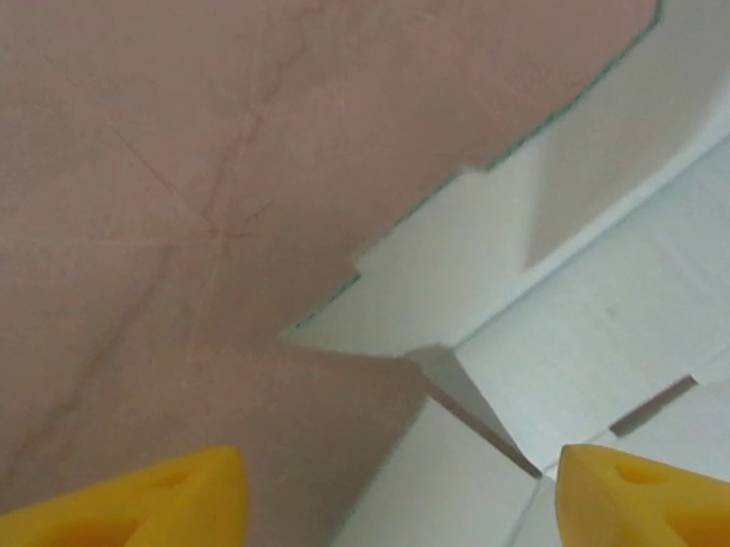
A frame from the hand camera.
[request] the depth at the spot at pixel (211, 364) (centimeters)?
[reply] 12.7 cm.
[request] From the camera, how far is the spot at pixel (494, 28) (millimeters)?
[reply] 171 mm.
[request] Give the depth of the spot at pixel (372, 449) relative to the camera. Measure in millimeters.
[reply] 142 mm.
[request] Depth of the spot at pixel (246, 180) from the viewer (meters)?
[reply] 0.134 m.
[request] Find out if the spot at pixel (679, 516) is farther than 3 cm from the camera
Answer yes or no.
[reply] Yes.
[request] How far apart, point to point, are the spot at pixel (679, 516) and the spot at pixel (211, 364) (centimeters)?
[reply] 8.9 cm.
